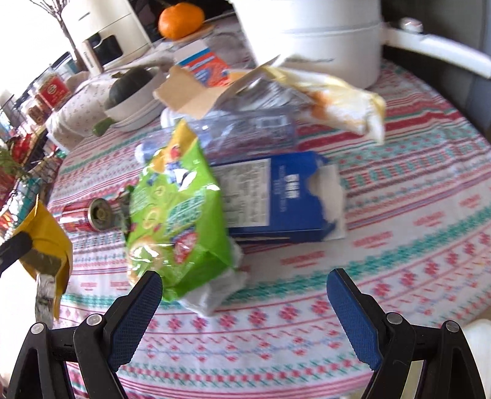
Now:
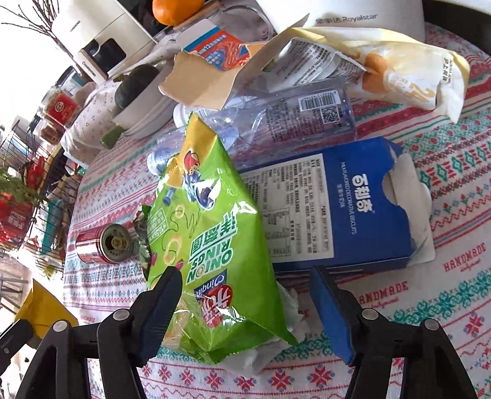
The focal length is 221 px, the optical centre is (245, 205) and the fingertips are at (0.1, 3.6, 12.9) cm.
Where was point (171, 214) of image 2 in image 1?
[152, 193]
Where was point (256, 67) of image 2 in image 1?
[232, 92]
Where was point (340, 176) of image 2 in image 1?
[278, 174]
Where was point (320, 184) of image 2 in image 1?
[264, 178]
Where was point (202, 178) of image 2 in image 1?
[183, 166]
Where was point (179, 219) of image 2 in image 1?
[159, 196]
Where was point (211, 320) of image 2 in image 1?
[180, 258]
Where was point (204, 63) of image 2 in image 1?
[193, 79]
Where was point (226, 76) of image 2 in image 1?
[209, 93]
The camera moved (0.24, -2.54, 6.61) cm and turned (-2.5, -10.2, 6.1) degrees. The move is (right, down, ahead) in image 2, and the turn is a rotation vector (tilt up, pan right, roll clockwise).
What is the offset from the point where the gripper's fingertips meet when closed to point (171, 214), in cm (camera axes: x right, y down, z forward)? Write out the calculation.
Match in image 1: (152, 193)
Lens distortion: too large to triangulate
Depth by eye ≈ 17.6 cm
Right of the camera ≈ -6.2 cm
Down from the camera ≈ 0.7 cm
From the fingertips = (right, down, depth) − fingertips = (-6.2, 0.7, 17.6) − (0.1, 3.6, 12.9) = (-6.3, -2.9, 4.7) cm
If I closed now, would that point be between the fingertips? no
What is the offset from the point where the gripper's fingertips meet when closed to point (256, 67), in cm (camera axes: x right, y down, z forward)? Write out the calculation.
Match in image 1: (232, 92)
Lens distortion: too large to triangulate
Depth by eye ≈ 14.5 cm
Right of the camera ≈ 0.8 cm
Down from the camera ≈ -10.5 cm
From the fingertips = (right, down, depth) − fingertips = (0.8, -10.5, 14.5) − (0.1, 3.6, 12.9) = (0.7, -14.1, 1.6) cm
If I closed now, would that point be between the fingertips? no
